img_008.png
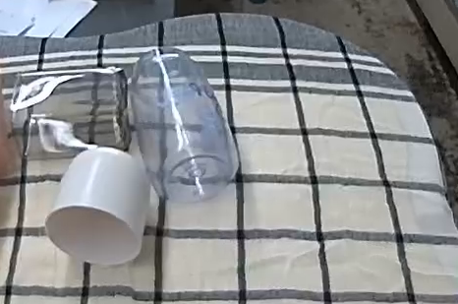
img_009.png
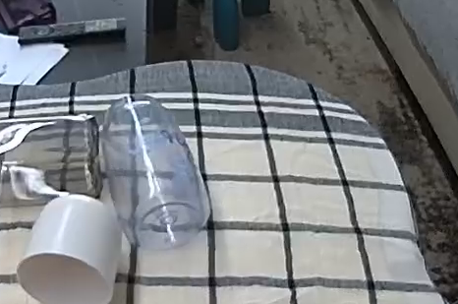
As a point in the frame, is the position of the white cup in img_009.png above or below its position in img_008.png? below
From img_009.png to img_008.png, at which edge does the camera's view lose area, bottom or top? top
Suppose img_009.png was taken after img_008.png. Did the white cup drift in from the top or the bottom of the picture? the top
